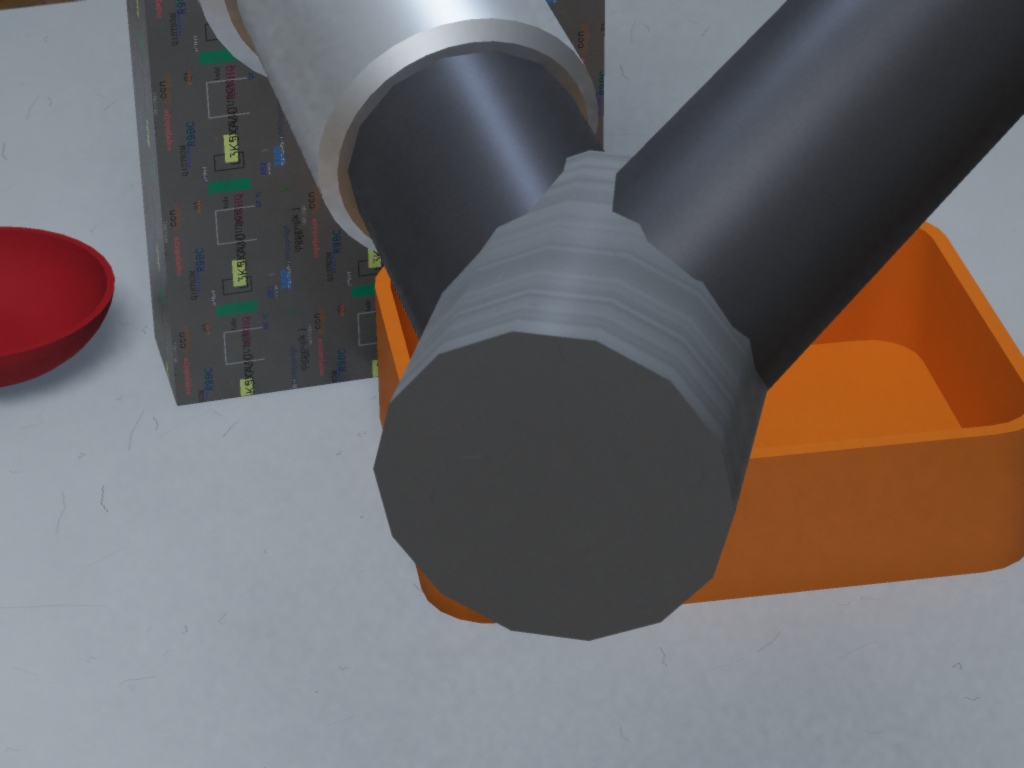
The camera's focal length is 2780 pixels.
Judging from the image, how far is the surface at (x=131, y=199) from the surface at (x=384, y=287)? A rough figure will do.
about 225 millimeters
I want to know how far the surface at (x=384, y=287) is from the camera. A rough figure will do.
about 1035 millimeters
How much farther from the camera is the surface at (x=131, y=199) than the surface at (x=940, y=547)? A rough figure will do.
about 253 millimeters
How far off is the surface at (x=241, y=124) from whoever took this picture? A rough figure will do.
about 1019 millimeters
